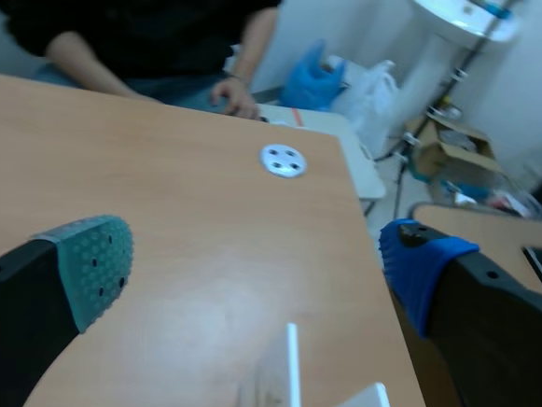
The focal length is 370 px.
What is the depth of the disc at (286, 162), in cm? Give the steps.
True span ≈ 7.9 cm
Edges: (261, 150), (304, 171)
Apparent span = √((304 − 261)² + (171 − 150)²) = 48 px
Distance from the camera = focal length × true span ÷ apparent span = 370 × 7.9 ÷ 48 = 60.9 cm
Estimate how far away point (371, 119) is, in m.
1.865
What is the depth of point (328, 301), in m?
0.448
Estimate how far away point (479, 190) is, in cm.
202.3
